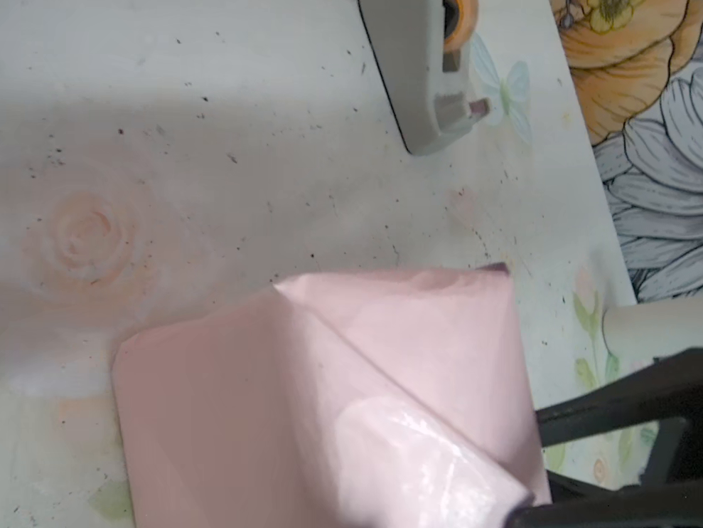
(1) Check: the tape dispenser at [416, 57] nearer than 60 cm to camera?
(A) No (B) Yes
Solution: B
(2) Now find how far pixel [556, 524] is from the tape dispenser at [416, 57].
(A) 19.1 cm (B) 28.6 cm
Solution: B
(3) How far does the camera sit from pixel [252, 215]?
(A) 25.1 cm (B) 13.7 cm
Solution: A
